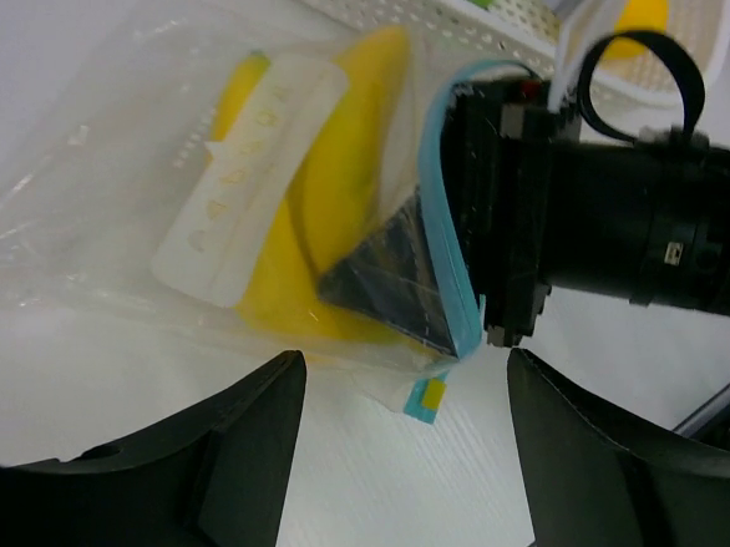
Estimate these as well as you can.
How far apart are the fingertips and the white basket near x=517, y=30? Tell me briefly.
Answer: From the end effector fingertips to the white basket near x=517, y=30 it is 23.7 centimetres.
